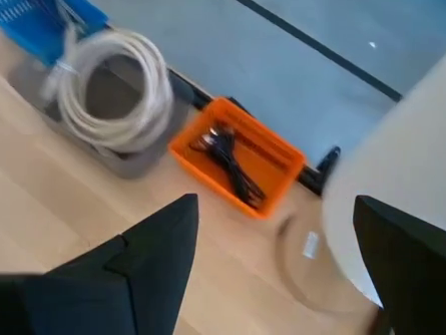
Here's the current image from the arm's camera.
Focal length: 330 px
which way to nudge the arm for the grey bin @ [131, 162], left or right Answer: Left.
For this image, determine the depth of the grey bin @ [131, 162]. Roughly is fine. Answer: 43 centimeters.
